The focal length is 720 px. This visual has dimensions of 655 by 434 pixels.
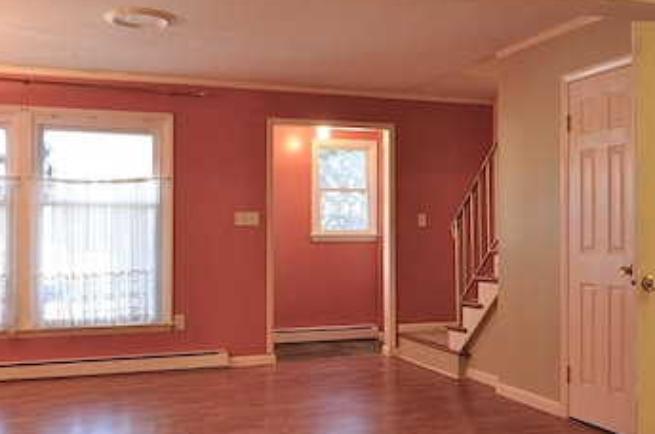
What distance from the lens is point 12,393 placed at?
5400mm

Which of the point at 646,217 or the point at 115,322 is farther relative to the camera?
the point at 115,322

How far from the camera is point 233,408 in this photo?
16.0 ft

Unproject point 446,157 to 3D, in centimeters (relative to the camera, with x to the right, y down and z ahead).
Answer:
(121, -61, 724)

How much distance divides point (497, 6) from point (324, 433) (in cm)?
270

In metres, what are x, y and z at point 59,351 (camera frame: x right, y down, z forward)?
(-2.20, 1.11, 6.01)

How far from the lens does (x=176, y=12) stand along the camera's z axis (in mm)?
4367

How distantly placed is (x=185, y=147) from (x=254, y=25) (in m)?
2.01

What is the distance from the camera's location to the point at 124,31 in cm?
481

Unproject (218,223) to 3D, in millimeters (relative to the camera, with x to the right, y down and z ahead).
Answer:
(-975, 62, 6478)

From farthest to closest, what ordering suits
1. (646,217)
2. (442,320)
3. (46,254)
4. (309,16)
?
(442,320), (46,254), (309,16), (646,217)

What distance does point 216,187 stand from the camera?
6480 millimetres

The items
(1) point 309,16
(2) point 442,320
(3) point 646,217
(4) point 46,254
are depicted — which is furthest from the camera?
(2) point 442,320

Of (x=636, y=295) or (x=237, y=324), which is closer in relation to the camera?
(x=636, y=295)

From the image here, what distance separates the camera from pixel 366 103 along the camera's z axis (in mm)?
6913

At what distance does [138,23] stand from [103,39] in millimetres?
607

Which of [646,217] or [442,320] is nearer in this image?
[646,217]

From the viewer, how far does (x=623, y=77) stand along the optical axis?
4110 mm

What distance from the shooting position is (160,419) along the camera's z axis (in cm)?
458

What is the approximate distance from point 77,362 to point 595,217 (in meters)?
4.23

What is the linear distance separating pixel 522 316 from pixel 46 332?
12.5 feet

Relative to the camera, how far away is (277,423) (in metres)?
4.47

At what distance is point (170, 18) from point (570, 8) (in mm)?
2383
